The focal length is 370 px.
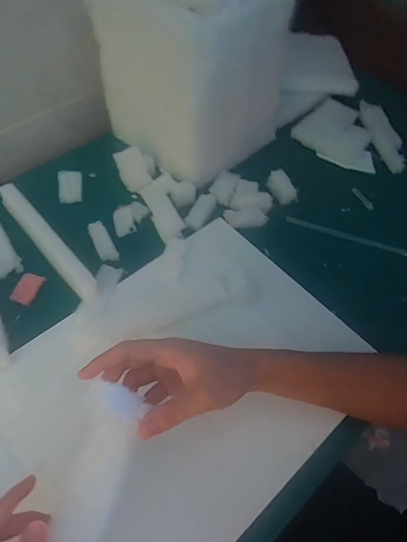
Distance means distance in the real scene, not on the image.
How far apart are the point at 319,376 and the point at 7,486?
1.047ft

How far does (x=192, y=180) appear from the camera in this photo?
559 millimetres

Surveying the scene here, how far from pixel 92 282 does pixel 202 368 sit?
0.200 metres

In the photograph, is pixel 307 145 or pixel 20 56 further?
pixel 307 145

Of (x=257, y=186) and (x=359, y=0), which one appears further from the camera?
(x=359, y=0)

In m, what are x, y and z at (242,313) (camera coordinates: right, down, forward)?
(0.048, 0.052, 0.453)

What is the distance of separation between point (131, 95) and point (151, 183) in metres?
0.133

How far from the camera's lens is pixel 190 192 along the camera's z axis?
0.564 m

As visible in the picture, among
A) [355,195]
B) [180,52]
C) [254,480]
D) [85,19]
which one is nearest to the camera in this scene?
[254,480]

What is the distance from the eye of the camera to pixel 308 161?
0.648 meters

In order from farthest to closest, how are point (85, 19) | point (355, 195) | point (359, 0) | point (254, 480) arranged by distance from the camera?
point (359, 0), point (355, 195), point (85, 19), point (254, 480)

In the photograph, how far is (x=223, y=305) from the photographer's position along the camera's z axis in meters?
0.453

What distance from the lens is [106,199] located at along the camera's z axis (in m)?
0.576

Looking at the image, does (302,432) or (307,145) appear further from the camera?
(307,145)

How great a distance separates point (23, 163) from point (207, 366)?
0.522 meters

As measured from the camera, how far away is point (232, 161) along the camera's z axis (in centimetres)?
61.9

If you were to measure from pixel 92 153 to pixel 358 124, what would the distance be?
18.76 inches

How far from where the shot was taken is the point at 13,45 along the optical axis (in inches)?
21.24

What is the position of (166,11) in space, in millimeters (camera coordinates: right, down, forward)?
(-43, -302, 440)

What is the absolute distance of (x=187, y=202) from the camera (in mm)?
570

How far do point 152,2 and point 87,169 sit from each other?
0.842ft

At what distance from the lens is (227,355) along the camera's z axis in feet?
1.118

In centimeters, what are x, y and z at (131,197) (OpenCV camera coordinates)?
(-11.1, -11.5, 58.2)
